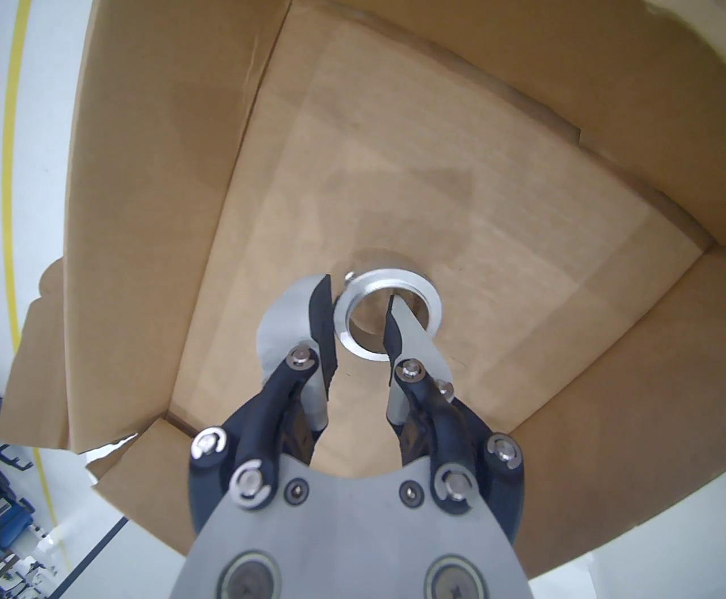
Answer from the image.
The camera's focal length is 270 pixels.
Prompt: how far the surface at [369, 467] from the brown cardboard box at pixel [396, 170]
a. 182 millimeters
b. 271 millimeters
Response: a. 182 millimeters

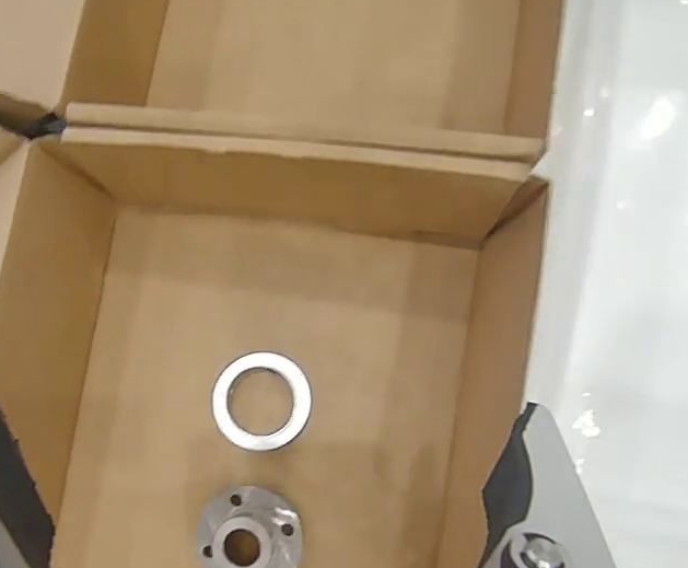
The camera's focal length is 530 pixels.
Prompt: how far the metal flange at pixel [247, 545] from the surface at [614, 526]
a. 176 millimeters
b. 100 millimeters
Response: a. 176 millimeters

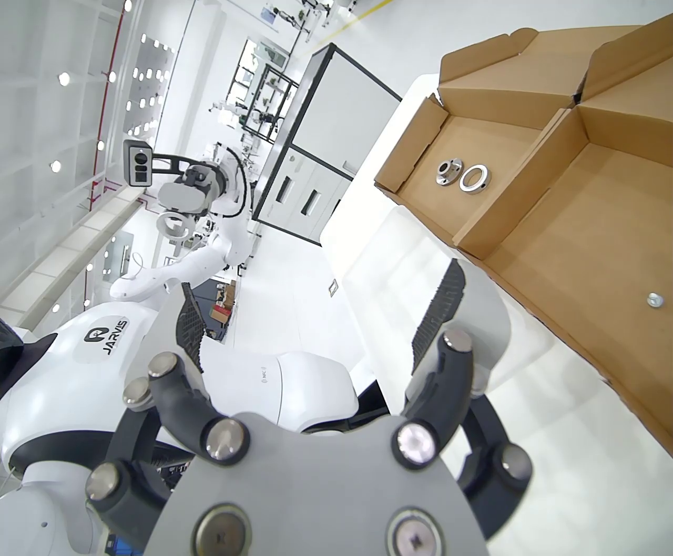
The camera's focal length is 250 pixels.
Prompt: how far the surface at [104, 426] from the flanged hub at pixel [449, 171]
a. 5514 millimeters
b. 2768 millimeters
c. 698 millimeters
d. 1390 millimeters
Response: c. 698 millimeters

